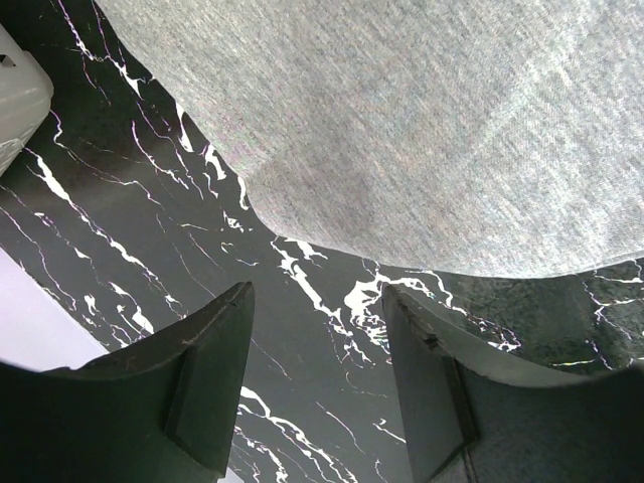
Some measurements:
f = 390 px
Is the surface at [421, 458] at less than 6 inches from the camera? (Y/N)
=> Y
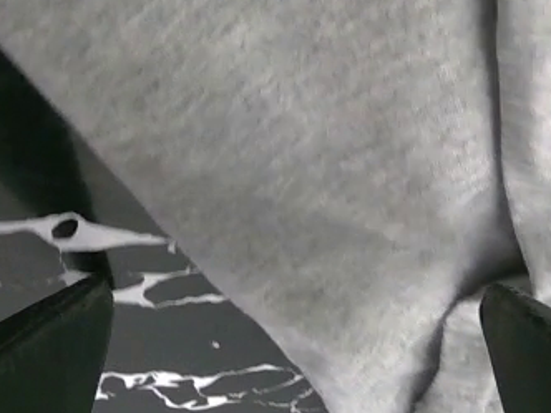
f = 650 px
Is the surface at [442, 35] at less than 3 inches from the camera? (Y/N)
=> N
